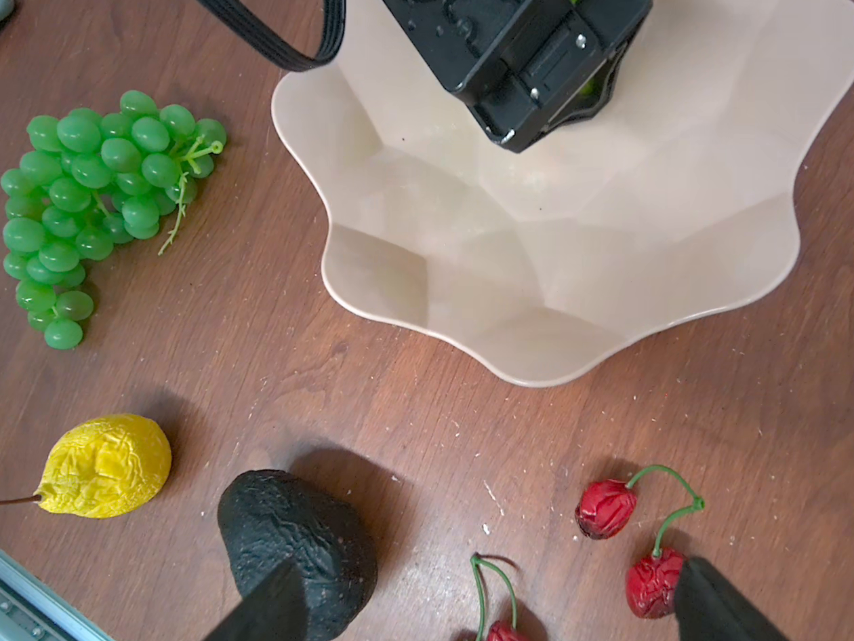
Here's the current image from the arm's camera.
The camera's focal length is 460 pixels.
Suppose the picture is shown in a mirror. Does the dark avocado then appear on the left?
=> no
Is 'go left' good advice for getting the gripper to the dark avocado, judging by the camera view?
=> yes
